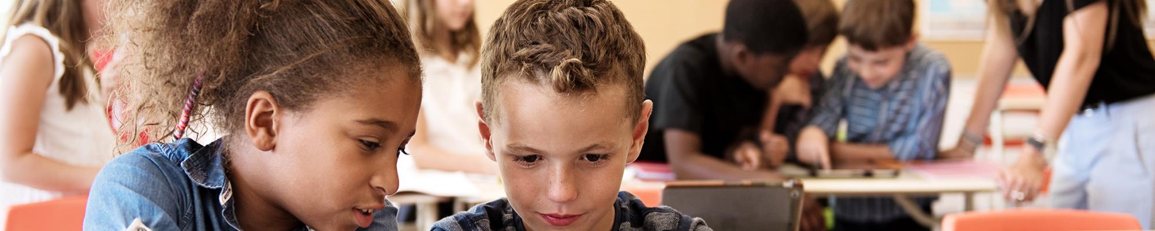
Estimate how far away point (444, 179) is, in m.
2.650
